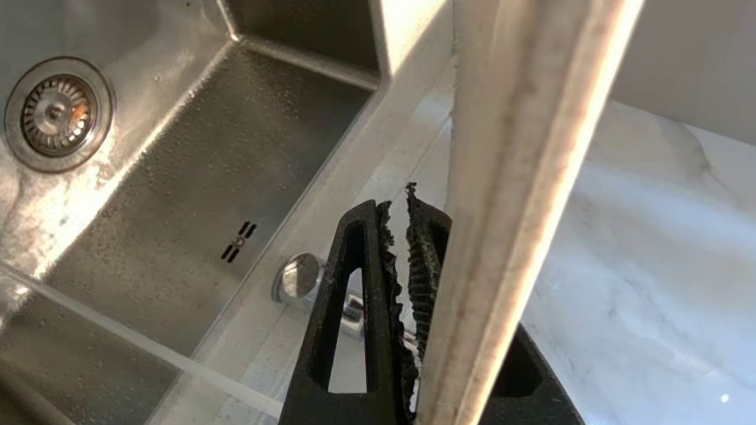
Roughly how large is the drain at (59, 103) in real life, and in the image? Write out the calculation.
Real span ≈ 11.1 cm
Edges: (59, 58), (59, 171)
Apparent span = 171 - 58 = 113 px
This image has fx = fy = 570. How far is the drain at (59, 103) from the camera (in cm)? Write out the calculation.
Depth = focal length · real span / apparent span = 570 · 11.1 / 113 = 56.0 cm
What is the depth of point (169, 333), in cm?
56.4
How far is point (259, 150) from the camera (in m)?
0.64
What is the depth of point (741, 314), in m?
0.58
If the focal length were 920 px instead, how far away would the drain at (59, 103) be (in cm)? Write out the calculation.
Depth = focal length · real span / apparent span = 920 · 11.1 / 113 = 90.4 cm
